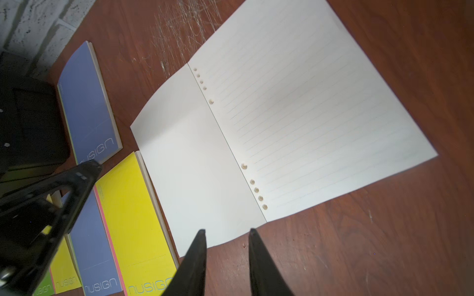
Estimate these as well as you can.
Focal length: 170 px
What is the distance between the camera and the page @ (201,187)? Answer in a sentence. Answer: Relative to the camera, the page @ (201,187) sits at a depth of 8.7 in.
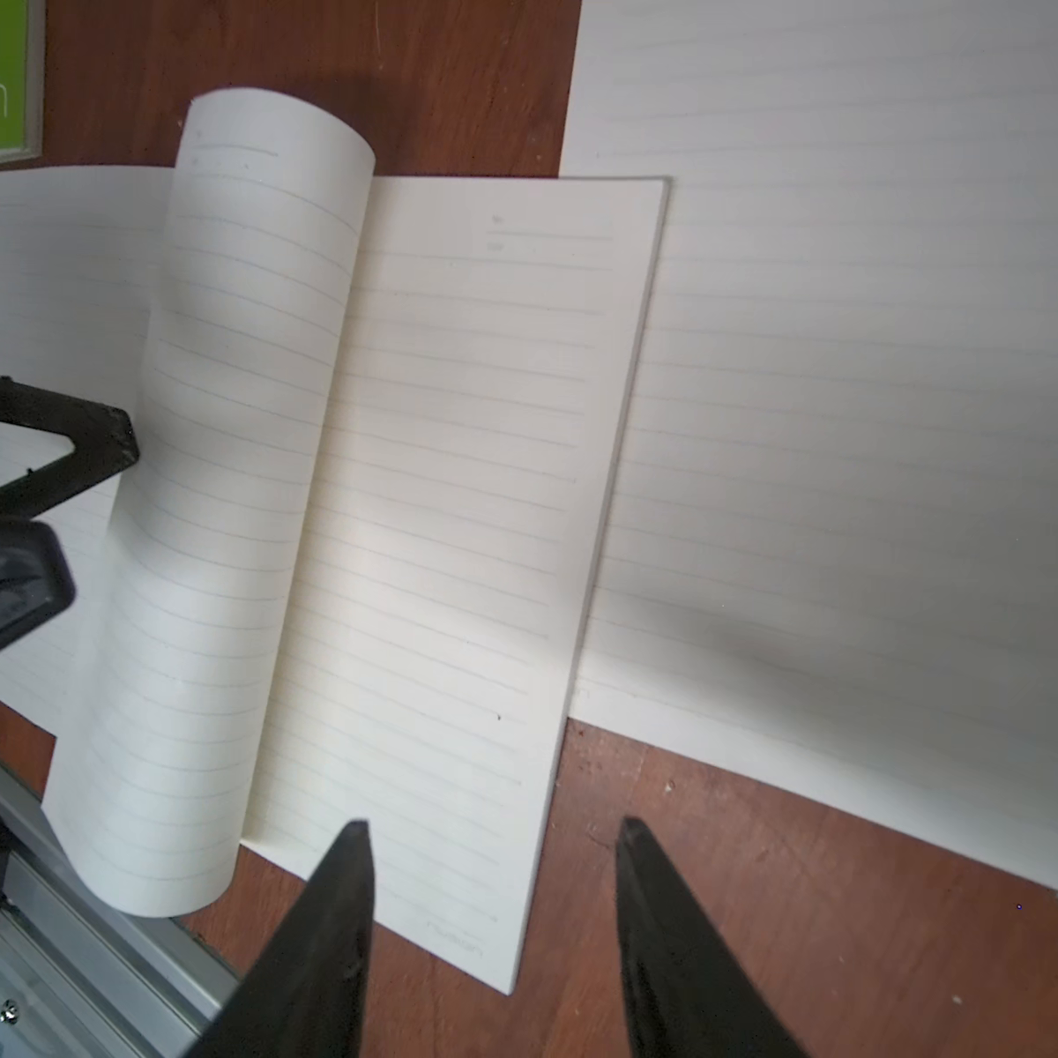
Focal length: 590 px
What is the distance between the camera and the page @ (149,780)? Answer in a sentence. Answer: Relative to the camera, the page @ (149,780) sits at a depth of 6.5 in.
